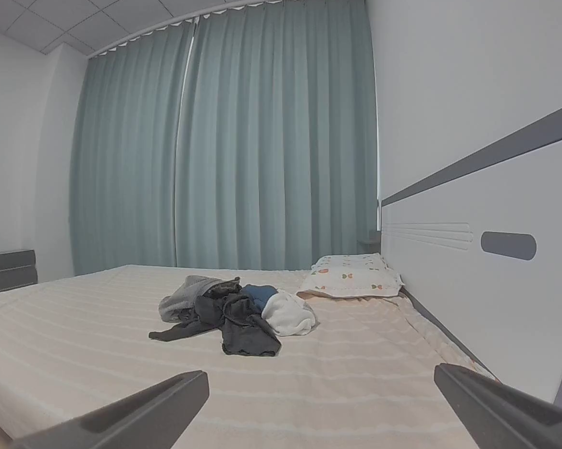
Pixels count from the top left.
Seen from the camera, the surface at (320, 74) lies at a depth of 6 feet.
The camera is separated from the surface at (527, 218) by 1 foot.
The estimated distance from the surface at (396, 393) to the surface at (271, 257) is 5 feet.
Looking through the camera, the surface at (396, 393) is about 1 foot away.
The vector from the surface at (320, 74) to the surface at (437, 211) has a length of 6 feet.
